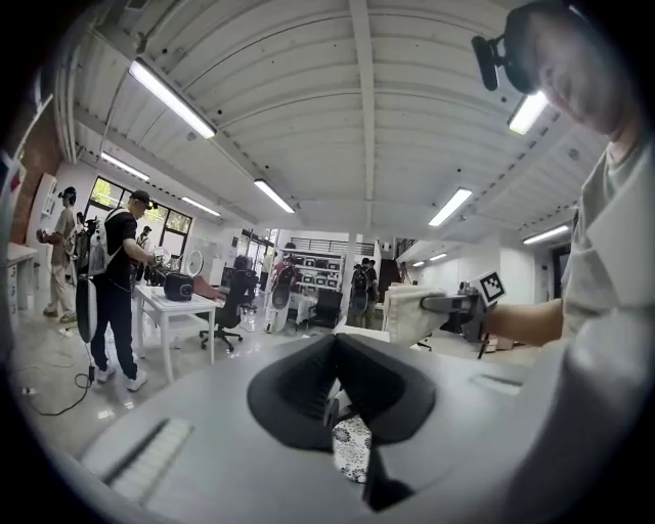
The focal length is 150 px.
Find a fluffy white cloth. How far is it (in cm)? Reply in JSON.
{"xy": [407, 322], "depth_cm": 30.0}
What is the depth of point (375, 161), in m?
1.884
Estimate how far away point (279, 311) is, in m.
2.827
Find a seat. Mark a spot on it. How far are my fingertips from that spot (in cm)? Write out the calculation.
Where the fingertips would meet: pixel (341, 331), depth ≈ 11.0 cm
Seat: pixel (325, 310), depth ≈ 289.1 cm
Forward = object depth − fingertip depth = 289.1 − 11.0 = 278.1 cm
Right of the fingertips ≈ -10.5 cm
Down from the fingertips ≈ 92.0 cm
Straight-line distance = √(forward² + right² + down²) = √(278.1² + (-10.5)² + 92.0²) = 293.1 cm
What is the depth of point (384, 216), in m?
3.547
